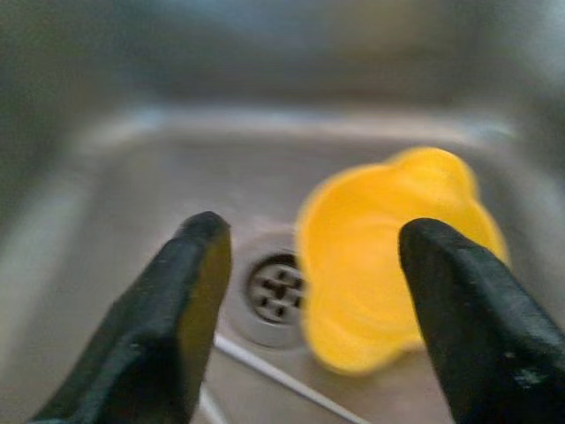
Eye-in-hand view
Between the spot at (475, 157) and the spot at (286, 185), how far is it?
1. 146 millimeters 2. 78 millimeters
1
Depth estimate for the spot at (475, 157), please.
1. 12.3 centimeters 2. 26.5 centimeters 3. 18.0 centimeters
2
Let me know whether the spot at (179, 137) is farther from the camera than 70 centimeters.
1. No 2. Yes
1
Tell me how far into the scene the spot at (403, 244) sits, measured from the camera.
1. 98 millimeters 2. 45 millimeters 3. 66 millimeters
1
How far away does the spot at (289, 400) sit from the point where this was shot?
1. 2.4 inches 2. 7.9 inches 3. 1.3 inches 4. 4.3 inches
2
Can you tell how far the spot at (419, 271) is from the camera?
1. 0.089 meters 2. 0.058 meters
1
